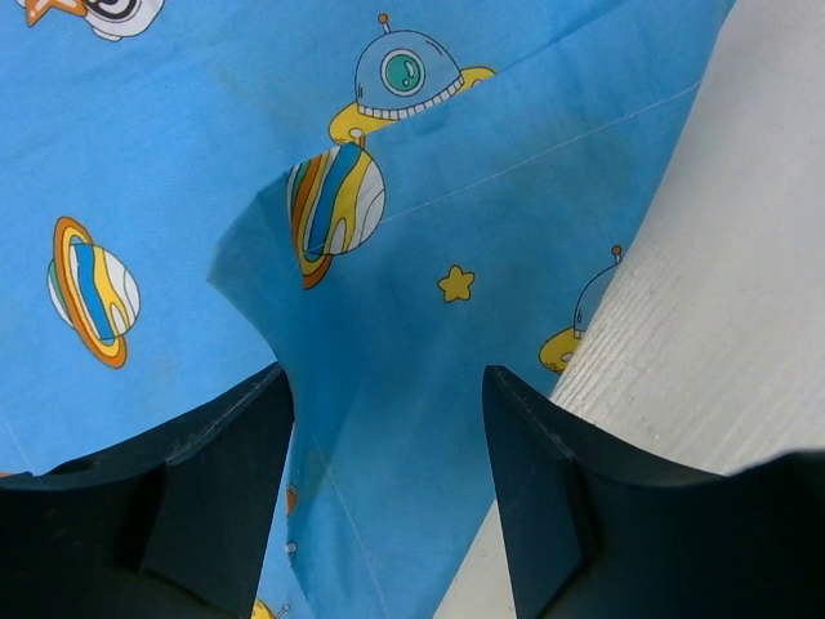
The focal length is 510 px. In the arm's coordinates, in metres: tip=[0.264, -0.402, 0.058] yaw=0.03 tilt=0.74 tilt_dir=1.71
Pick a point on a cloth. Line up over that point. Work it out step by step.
Cloth: at (447, 241)
Going straight down, the gripper lands at: (401, 351)
Gap right in the image ≈ 0.016 m
Gap up in the image ≈ 0.040 m
Image right, in the arm's axes = (cos(yaw), sin(yaw)) = (cos(0.03), sin(0.03)) = (1.000, 0.030)
Image up, in the arm's axes = (-sin(yaw), cos(yaw)) = (-0.030, 1.000)
Move = gap right * image right + gap up * image up = 0.016 * (1.000, 0.030) + 0.040 * (-0.030, 1.000) = (0.015, 0.040) m
Goal = tip + move = (0.264, -0.402) + (0.015, 0.040) = (0.279, -0.362) m
Distance to move = sqrt(0.015^2 + 0.040^2) = 0.043 m
Lined up to begin with (within 0.02 m)? 0.043 >= 0.02, so no
